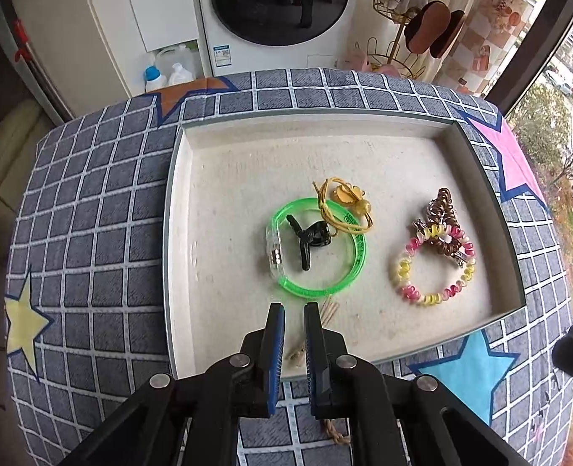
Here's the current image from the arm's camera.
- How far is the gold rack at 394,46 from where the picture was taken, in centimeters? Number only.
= 85.1
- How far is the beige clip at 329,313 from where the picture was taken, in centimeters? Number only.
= 18.5
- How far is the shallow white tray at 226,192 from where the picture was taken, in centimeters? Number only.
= 22.4
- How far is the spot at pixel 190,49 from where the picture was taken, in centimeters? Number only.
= 86.6
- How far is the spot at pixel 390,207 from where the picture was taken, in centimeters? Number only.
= 22.0
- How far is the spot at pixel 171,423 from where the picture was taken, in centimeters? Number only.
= 5.4
